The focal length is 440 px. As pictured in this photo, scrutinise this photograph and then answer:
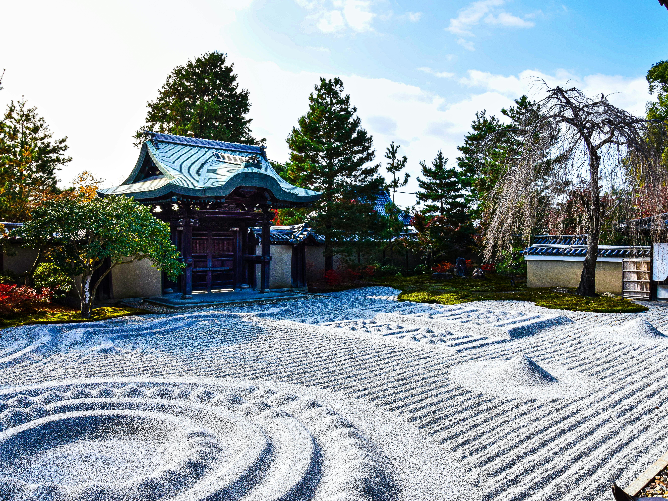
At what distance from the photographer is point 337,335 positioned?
27.5ft

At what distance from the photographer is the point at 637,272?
45.3 ft

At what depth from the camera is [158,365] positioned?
20.5 ft

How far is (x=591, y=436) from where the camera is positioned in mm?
3923

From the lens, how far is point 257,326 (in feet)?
30.1

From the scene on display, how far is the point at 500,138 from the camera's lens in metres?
13.0

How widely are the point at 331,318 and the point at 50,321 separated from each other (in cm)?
590

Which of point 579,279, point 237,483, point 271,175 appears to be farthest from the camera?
point 579,279

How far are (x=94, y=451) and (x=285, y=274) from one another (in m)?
13.0

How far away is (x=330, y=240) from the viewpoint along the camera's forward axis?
17.4 metres

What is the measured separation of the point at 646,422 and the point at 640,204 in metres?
9.52

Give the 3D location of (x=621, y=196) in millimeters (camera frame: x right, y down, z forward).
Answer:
(7646, -1444, 11769)

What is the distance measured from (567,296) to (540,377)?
9.36m

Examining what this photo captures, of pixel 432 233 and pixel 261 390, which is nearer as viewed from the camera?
pixel 261 390

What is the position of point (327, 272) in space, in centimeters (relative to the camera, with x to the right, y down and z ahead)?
(-25, 87, 1730)

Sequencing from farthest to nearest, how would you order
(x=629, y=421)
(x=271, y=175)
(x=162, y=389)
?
1. (x=271, y=175)
2. (x=162, y=389)
3. (x=629, y=421)

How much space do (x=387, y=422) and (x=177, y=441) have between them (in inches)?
75.4

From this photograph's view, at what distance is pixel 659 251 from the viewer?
1317 cm

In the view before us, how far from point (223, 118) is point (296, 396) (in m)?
26.4

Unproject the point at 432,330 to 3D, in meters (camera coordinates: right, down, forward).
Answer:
(1.93, 1.57, 8.68)

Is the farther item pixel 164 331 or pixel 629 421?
pixel 164 331

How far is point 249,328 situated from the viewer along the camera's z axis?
352 inches

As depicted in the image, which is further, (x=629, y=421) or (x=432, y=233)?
(x=432, y=233)
